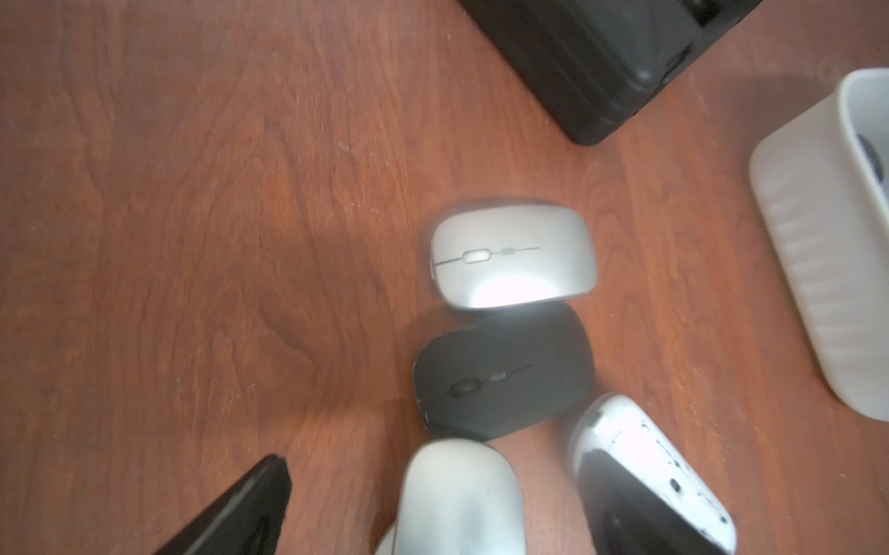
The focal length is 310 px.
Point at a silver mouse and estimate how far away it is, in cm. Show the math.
Pixel: (461, 513)
Edge pixels: (400, 496), (522, 496)
Span in pixels = 522 - 400 = 122 px
Actual span: about 5.4 cm
Depth = focal length * actual span / span in pixels = 310 * 5.4 / 122 = 13.7 cm
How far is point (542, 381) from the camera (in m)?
0.166
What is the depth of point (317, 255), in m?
0.180
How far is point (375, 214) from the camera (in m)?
0.192
